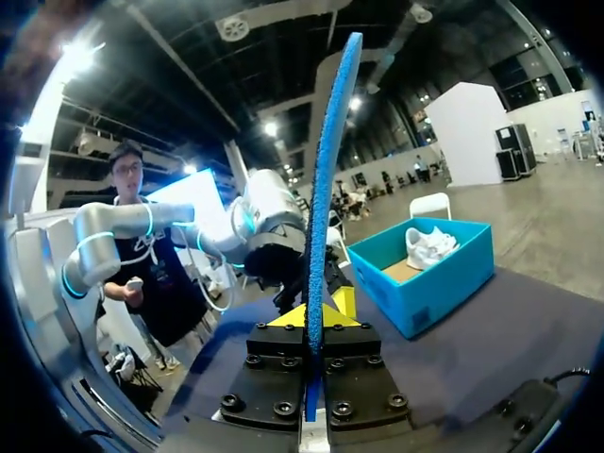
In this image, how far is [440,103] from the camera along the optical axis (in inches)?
153.26

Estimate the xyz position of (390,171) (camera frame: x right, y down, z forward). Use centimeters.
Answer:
(273.5, -222.1, 667.2)

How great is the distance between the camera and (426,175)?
6.122 m

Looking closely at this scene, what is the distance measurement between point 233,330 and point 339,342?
757 mm

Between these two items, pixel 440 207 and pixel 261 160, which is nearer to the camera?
pixel 440 207

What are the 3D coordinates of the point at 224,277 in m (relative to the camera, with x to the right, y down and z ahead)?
(-2.081, 1.046, 4.123)

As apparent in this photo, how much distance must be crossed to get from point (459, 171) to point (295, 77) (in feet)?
17.605

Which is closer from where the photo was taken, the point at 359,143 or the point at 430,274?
the point at 430,274

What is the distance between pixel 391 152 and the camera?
6732mm

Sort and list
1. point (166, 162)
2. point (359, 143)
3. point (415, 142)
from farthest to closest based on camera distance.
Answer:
point (359, 143), point (415, 142), point (166, 162)

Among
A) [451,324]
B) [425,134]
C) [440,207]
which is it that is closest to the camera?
[451,324]

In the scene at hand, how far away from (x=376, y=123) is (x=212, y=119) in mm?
5786

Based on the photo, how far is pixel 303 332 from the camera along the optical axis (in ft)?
0.263

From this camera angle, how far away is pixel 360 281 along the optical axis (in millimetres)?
646

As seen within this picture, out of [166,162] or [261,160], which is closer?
[166,162]

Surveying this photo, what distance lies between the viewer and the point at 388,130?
6.528 m

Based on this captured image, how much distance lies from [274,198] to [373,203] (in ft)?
21.979

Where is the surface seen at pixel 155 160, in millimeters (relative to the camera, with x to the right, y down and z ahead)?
(-5195, -2312, 4586)

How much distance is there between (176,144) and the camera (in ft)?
15.892

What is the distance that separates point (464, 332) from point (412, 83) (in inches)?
305.48

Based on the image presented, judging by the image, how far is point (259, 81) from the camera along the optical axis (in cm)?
407.2

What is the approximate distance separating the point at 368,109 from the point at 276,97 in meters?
3.651

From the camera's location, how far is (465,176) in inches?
168.46
